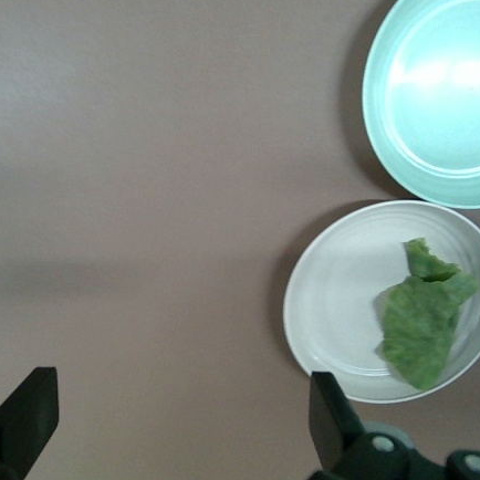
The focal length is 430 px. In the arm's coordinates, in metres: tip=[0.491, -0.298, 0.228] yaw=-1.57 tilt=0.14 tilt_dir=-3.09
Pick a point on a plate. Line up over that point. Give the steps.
Plate: at (344, 273)
Spot straight below the gripper: (198, 240)
Gap right in the image ≈ 0.136 m
Gap up in the image ≈ -0.034 m
Image right, in the arm's axes = (cos(yaw), sin(yaw)) = (cos(-1.57), sin(-1.57)) = (0.001, -1.000)
Image up, in the arm's axes = (-sin(yaw), cos(yaw)) = (1.000, 0.001)
Move = gap right · image right + gap up · image up = 0.136 · (0.001, -1.000) + (-0.034) · (1.000, 0.001) = (-0.034, -0.136) m
Target = tip + move = (0.491, -0.298) + (-0.034, -0.136) = (0.457, -0.434) m
Length of the move = √((-0.034)² + (-0.136)²) = 0.140 m
Lined up before the move (within 0.02 m)? 0.140 ≥ 0.02, so no
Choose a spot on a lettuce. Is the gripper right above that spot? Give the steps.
Lettuce: at (423, 306)
Spot straight below the gripper: (198, 240)
Gap right in the image ≈ 0.203 m
Gap up in the image ≈ -0.061 m
Image right, in the arm's axes = (cos(yaw), sin(yaw)) = (cos(-1.57), sin(-1.57)) = (0.001, -1.000)
Image up, in the arm's axes = (-sin(yaw), cos(yaw)) = (1.000, 0.001)
Move = gap right · image right + gap up · image up = 0.203 · (0.001, -1.000) + (-0.061) · (1.000, 0.001) = (-0.061, -0.203) m
Target = tip + move = (0.491, -0.298) + (-0.061, -0.203) = (0.430, -0.501) m
Length of the move = √((-0.061)² + (-0.203)²) = 0.212 m
Lined up (within 0.02 m)? 0.212 ≥ 0.02, so no
